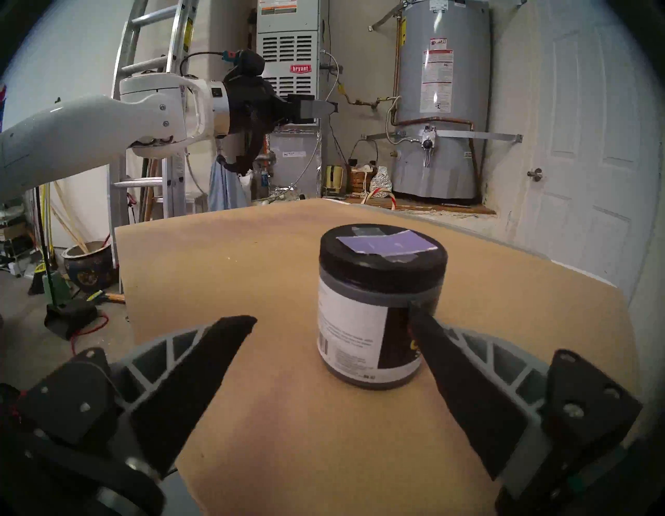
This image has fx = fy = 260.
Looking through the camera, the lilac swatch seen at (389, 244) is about one hundred forty millimetres away.
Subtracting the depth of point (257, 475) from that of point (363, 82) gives one thousand seven hundred ninety-one millimetres.
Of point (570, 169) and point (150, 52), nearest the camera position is point (570, 169).
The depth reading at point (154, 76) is two hundred forty-six millimetres.
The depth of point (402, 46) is one thousand four hundred ninety millimetres.
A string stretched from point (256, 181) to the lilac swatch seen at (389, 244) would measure one thousand six hundred fifty-eight millimetres.
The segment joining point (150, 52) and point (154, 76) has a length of one thousand six hundred seven millimetres.
